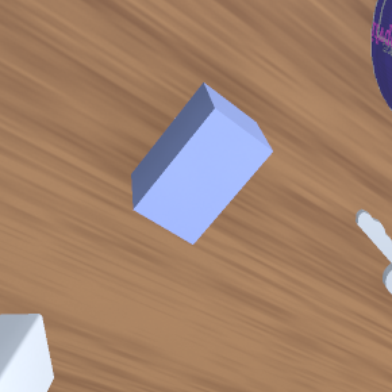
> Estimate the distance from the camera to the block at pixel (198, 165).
17.4 centimeters
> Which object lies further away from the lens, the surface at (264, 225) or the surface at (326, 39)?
the surface at (264, 225)
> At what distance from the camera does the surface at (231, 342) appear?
24.1 centimeters
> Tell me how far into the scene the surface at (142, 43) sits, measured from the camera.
18.1 centimeters
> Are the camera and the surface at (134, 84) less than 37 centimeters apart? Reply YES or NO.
YES
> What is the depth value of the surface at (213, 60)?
18.6 centimeters
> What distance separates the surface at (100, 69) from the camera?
18.4 centimeters
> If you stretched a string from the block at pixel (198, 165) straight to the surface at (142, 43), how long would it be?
4.1 centimeters
